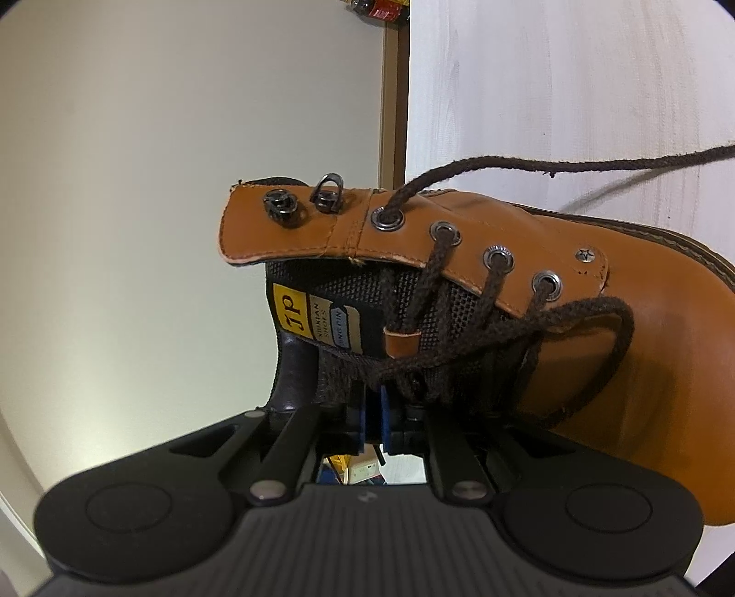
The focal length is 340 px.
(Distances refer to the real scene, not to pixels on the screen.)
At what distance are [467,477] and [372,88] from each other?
1.808m

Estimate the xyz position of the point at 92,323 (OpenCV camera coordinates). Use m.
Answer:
(-1.301, 0.039, 1.233)

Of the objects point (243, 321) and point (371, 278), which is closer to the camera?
point (371, 278)

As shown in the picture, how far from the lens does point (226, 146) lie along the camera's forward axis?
1278mm

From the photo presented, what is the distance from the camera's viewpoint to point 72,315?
1168 mm

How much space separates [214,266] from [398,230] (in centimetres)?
153.6

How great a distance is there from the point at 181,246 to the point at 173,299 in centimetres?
24.5

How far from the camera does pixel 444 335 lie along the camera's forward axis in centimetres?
9.4

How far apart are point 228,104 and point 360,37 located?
73.7 cm

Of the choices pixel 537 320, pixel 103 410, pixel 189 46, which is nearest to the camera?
pixel 537 320

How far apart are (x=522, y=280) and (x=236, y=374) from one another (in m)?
1.774

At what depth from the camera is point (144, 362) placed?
1.419 m

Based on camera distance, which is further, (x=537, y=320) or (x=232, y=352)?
(x=232, y=352)

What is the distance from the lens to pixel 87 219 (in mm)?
1083

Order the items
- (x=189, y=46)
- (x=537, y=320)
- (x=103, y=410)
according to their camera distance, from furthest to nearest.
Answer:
1. (x=103, y=410)
2. (x=189, y=46)
3. (x=537, y=320)

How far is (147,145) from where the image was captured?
1.109m

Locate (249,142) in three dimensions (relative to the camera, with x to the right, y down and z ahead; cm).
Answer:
(-53.0, -76.1, 131.7)

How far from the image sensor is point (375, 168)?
163.2 centimetres

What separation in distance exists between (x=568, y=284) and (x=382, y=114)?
1.750 meters

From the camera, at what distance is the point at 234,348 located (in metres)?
1.624

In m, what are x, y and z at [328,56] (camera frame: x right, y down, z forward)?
(-0.199, -1.224, 1.288)

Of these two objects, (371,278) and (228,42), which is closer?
(371,278)

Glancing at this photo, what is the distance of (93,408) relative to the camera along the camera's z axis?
52.73 inches
